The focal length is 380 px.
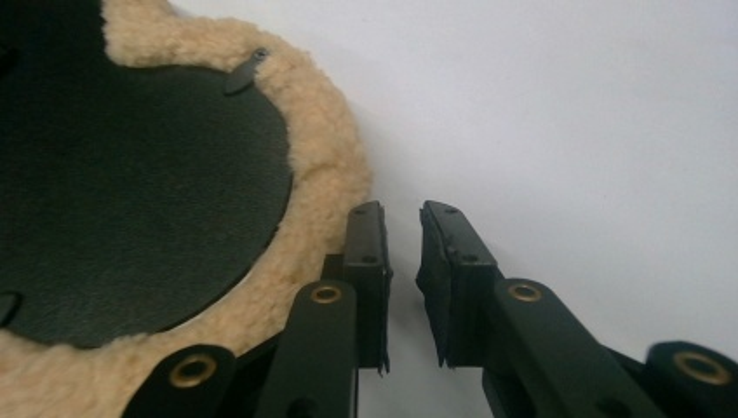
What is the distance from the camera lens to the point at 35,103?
134 mm

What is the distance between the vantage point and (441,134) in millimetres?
146

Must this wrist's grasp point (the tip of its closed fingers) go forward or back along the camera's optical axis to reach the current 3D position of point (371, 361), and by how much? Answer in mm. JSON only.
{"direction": "back", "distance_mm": 38}

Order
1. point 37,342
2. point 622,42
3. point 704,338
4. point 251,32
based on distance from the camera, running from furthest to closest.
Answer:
point 622,42, point 251,32, point 704,338, point 37,342

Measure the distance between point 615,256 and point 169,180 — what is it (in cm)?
14.5

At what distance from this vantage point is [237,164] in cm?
11.7

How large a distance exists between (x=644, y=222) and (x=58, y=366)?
0.176 metres

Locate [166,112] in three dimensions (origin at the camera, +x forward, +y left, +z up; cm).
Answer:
(13.4, 7.2, 3.4)

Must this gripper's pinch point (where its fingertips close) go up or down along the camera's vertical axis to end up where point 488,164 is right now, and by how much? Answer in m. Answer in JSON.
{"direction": "up", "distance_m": 0.023}

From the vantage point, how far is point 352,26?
0.174 m

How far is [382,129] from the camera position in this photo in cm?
14.8

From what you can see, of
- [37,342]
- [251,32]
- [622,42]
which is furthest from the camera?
[622,42]

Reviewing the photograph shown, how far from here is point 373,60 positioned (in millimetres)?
165

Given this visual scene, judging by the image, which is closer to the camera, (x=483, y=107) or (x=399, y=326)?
(x=399, y=326)

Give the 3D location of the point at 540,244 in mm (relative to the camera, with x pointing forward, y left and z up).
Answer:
(126, -57, -12)

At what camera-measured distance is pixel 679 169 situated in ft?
0.455

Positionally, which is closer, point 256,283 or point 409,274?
point 256,283

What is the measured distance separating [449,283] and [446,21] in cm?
14.5

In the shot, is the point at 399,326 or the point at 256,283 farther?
the point at 399,326

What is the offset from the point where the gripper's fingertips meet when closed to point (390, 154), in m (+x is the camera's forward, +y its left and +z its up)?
(0.030, 0.000, 0.027)

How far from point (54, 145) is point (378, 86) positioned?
118mm

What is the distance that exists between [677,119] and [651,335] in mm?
90

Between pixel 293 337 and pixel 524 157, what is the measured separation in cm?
11.6

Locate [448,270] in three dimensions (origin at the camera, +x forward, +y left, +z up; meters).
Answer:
(0.075, -0.016, -0.012)

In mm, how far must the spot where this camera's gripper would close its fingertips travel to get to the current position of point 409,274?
18

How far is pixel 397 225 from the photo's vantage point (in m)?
0.129

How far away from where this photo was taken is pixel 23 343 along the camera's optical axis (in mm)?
92
